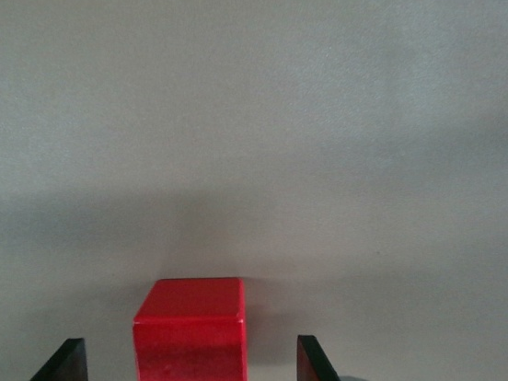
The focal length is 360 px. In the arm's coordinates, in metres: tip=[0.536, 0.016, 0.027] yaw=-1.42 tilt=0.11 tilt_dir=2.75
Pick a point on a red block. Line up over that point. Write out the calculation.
Red block: pixel (190, 325)
Spot straight below the gripper: (194, 344)
Error right in the image ≈ -0.001 m
Error up in the image ≈ 0.014 m
Image right, in the arm's axes = (cos(yaw), sin(yaw)) = (cos(-1.42), sin(-1.42)) = (0.150, -0.989)
Image up, in the arm's axes = (-sin(yaw), cos(yaw)) = (0.989, 0.150)
Move = error right × image right + error up × image up = -0.001 × (0.150, -0.989) + 0.014 × (0.989, 0.150) = (0.014, 0.003) m
New position = tip + move = (0.536, 0.016) + (0.014, 0.003) = (0.550, 0.019) m
Distance to move = √(0.014² + 0.003²) = 0.014 m
Lined up before the move (within 0.02 m)? 0.014 < 0.02, so yes
